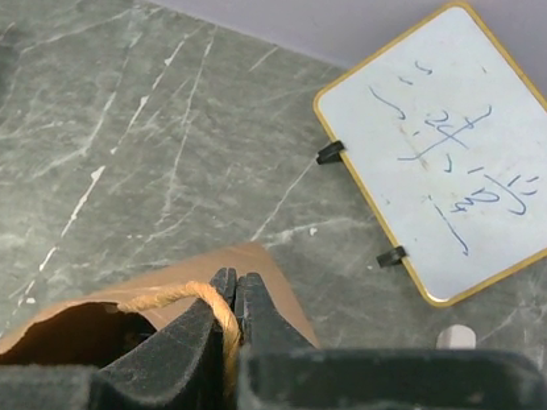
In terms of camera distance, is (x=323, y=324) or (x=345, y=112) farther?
(x=345, y=112)

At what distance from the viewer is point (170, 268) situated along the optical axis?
0.548 metres

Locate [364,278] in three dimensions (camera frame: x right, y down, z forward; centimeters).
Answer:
(10.2, 8.3, 58.4)

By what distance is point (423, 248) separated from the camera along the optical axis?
1.861 feet

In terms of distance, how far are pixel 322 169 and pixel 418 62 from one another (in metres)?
0.167

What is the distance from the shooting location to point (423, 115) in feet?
1.956

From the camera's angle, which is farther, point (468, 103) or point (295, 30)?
point (295, 30)

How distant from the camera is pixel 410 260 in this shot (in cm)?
57.0

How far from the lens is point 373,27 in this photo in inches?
26.30

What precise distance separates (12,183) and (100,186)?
0.100 m

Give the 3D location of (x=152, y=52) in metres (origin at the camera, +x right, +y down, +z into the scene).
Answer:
(-0.165, -0.207, 0.703)

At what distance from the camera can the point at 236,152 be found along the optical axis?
0.643 meters

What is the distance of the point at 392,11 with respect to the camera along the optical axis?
0.640 m

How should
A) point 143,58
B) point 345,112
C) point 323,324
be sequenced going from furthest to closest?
point 143,58 > point 345,112 > point 323,324

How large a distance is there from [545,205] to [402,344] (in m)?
0.204

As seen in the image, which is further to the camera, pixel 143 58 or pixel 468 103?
pixel 143 58

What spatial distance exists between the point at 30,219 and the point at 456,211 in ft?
1.537

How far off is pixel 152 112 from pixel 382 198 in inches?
12.03

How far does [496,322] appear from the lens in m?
0.578

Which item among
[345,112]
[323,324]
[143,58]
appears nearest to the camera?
[323,324]

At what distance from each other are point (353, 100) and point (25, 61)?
429 millimetres

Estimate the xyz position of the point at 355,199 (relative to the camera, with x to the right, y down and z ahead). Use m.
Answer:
(0.098, -0.006, 0.630)

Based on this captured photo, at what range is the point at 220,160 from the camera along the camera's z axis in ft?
2.082
